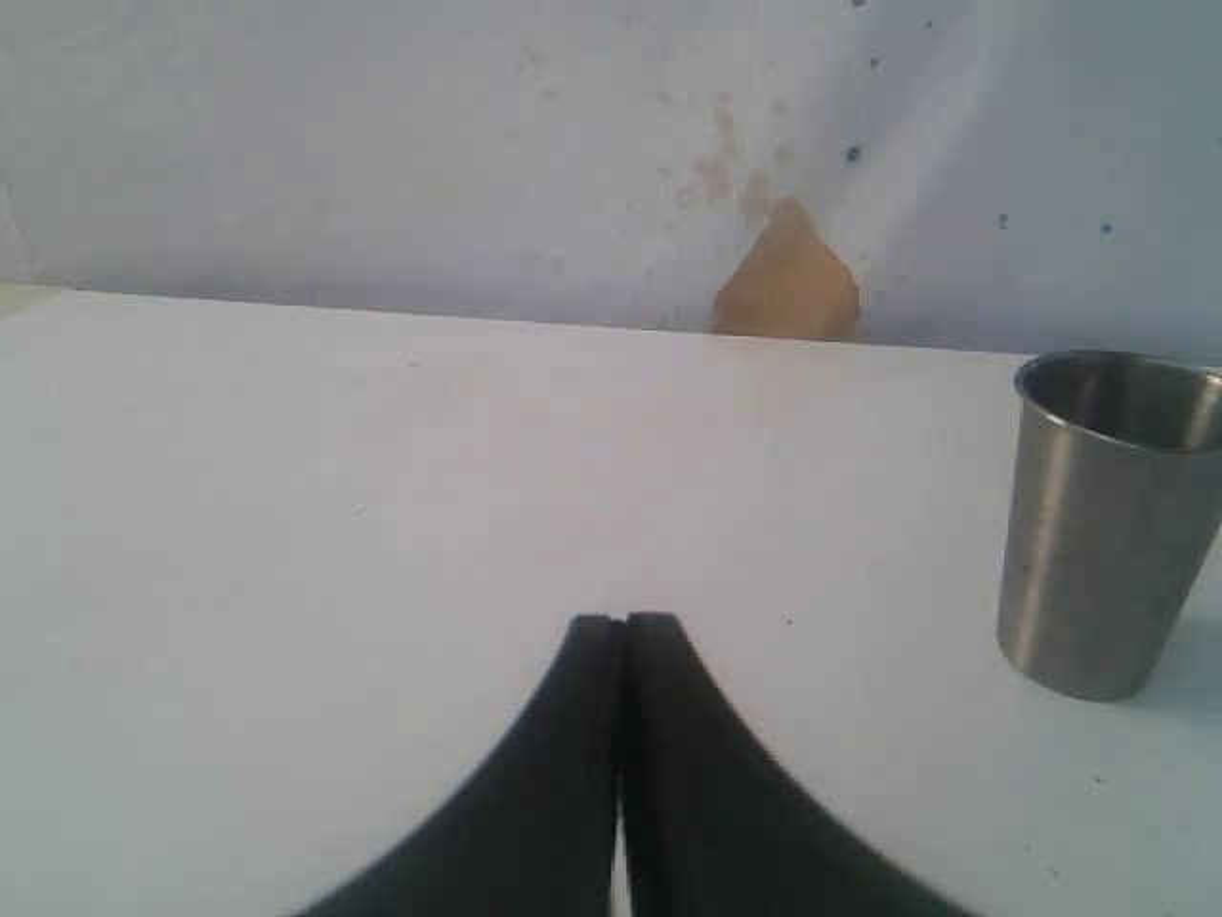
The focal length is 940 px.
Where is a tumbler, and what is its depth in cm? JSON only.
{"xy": [1108, 522], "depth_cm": 32.6}
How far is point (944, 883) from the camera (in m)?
0.288
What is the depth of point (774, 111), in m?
0.653
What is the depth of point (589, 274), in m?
0.724
